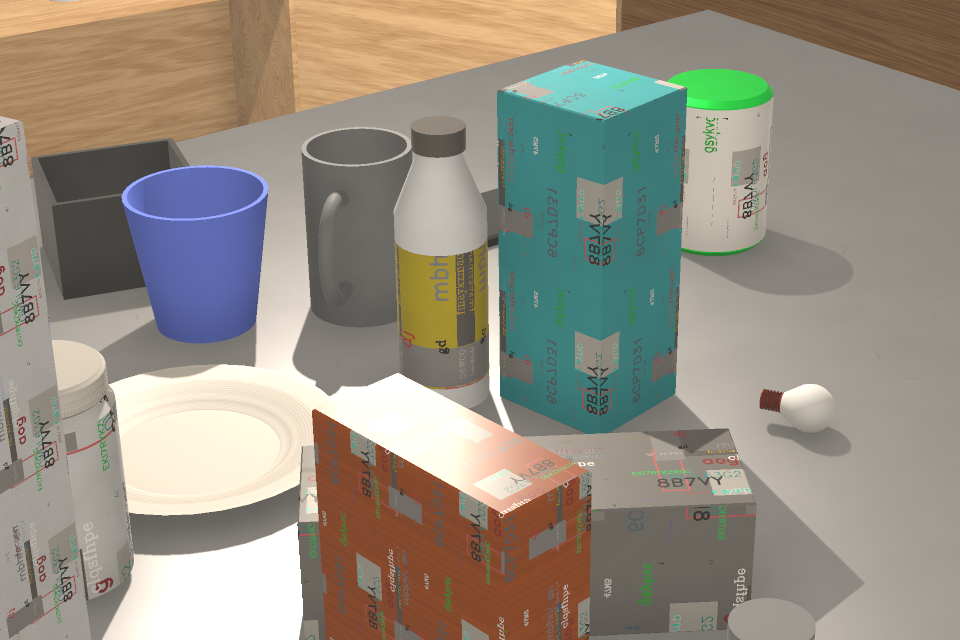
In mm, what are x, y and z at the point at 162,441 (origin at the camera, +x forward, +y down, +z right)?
(999, 67, -175)

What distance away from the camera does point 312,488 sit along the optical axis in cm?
82.8

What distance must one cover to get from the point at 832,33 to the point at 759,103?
3049 mm

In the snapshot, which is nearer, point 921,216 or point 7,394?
point 7,394

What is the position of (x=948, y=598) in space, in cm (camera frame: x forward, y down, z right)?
(86.2, 13.3, 22.3)

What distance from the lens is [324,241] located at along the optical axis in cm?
107.0

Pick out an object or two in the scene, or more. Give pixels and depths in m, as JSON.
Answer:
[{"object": "can", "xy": [725, 160], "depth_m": 1.186}, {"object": "bulb", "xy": [802, 406], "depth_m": 0.991}]

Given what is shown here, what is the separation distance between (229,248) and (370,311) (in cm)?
10.0

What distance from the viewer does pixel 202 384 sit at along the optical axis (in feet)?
3.421

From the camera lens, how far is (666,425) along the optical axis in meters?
1.015

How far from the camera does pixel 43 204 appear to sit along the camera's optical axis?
119.4 centimetres

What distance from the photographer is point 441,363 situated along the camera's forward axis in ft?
3.340

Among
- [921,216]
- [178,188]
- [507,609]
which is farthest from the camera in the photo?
[921,216]

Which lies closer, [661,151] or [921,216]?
[661,151]

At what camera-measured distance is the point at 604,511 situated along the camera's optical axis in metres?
0.809

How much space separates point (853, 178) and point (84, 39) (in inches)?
40.92

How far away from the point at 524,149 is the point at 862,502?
0.841 feet

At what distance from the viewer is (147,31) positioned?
2092 millimetres
